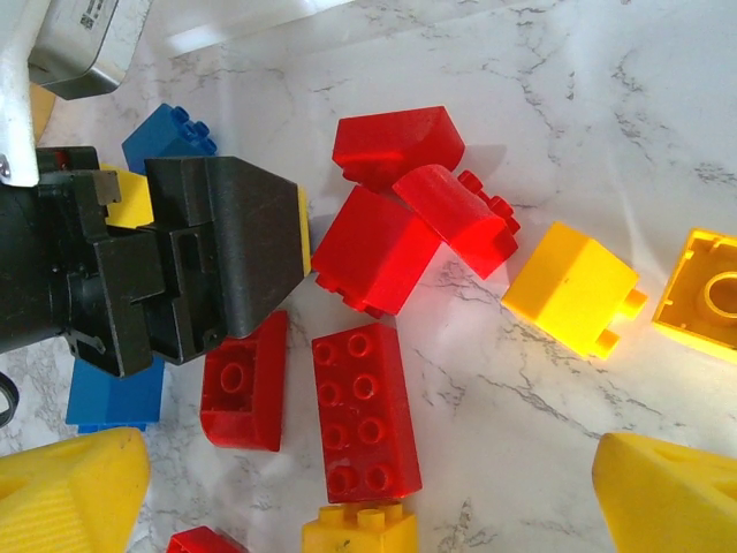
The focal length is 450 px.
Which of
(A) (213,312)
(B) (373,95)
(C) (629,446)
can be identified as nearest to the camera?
(C) (629,446)

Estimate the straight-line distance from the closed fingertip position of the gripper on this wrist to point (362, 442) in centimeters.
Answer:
7.7

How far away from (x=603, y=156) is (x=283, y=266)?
128 millimetres

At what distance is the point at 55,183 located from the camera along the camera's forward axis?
0.410 ft

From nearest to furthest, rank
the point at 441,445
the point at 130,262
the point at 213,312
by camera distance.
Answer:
1. the point at 130,262
2. the point at 213,312
3. the point at 441,445

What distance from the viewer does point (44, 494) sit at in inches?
2.61

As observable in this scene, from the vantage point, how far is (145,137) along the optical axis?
0.842ft

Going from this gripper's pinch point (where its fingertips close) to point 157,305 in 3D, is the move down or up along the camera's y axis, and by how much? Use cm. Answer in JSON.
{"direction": "up", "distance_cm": 2.8}

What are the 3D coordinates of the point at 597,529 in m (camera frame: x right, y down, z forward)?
(0.074, 0.081, 0.145)

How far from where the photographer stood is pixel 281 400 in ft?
0.674

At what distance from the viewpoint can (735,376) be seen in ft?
0.456

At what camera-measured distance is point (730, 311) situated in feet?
0.418

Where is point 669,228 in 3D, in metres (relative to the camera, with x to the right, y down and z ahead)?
(0.105, -0.018, 0.156)

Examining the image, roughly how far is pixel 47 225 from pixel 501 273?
15.5 centimetres

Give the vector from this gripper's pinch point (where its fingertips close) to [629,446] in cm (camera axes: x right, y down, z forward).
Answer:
(4.7, -0.6, -1.1)

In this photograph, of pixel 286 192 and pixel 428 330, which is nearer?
pixel 286 192

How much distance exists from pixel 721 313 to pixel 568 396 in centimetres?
5.3

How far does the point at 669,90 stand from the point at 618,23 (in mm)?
38

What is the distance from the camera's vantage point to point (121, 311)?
127 millimetres

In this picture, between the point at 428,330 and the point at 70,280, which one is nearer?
the point at 70,280

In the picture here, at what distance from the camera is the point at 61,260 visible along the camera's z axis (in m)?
0.133

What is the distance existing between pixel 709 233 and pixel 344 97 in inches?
6.92

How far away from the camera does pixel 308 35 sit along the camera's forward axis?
0.262 m

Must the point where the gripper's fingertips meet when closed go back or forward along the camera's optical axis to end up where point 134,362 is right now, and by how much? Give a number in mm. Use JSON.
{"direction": "forward", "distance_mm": 39}

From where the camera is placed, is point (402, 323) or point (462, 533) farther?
point (402, 323)

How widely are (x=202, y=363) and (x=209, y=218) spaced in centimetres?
12.3

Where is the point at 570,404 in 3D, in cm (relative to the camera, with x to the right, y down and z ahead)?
(7.1, 4.4, 15.7)
